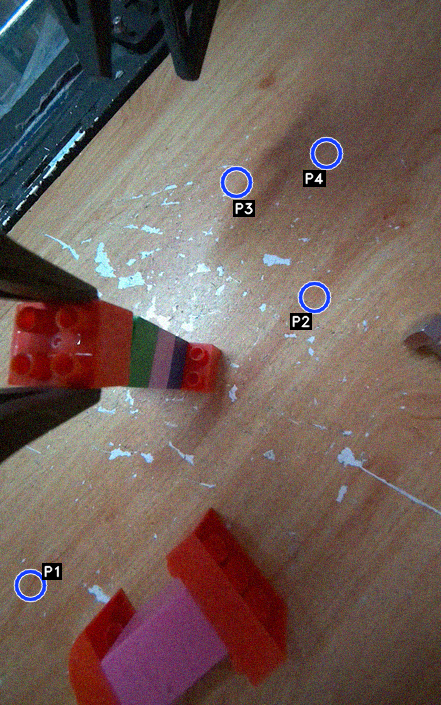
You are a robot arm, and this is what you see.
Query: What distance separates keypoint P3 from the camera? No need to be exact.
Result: 20 cm
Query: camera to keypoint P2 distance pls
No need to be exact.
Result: 17 cm
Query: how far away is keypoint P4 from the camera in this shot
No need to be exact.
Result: 19 cm
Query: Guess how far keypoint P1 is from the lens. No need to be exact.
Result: 17 cm
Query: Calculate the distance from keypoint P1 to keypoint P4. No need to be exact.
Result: 38 cm
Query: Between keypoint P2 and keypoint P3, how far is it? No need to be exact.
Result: 12 cm
